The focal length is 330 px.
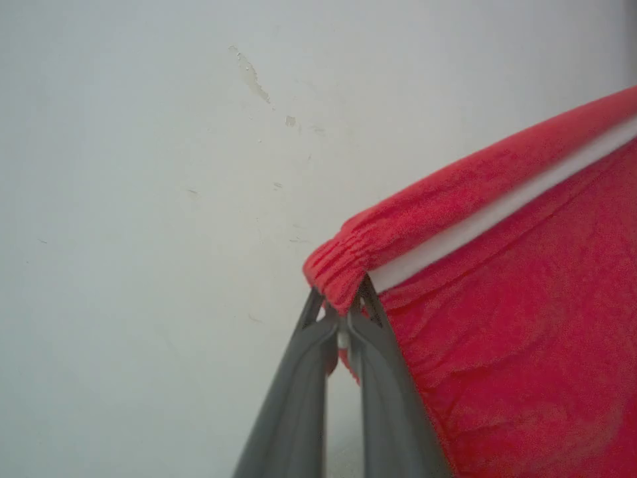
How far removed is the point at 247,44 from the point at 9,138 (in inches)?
12.46

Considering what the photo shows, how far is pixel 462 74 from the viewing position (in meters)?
0.57

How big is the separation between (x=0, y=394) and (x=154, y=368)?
19.4 cm

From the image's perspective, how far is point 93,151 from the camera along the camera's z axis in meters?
0.45

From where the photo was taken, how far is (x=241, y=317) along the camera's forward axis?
0.54 meters

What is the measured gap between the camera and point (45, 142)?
430 mm

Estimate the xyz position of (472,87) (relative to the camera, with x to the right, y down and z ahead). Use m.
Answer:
(0.281, -0.278, 0.574)

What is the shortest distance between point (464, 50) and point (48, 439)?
0.92 metres

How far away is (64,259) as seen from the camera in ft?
1.50

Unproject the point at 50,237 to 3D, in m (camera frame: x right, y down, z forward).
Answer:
(-0.346, -0.002, 0.447)

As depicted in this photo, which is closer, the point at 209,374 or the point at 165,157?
the point at 165,157

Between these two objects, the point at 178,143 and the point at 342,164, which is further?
the point at 342,164

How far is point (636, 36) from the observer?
610mm

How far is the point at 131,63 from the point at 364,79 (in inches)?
12.90

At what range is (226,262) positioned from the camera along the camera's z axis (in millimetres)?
519

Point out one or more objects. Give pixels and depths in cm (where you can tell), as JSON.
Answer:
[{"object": "garment", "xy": [561, 299]}, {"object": "scuffed white wall", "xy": [130, 200], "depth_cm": 46.9}]

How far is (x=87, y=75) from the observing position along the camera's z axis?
1.416 feet
